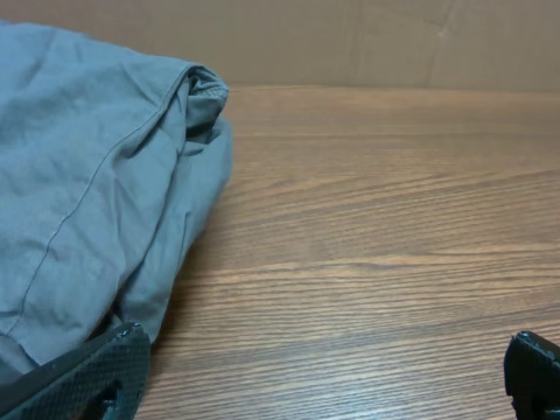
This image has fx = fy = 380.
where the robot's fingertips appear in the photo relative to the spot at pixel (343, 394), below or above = above
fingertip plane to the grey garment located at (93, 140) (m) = 0.129
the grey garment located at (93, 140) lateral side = left
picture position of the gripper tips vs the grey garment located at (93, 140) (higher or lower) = lower
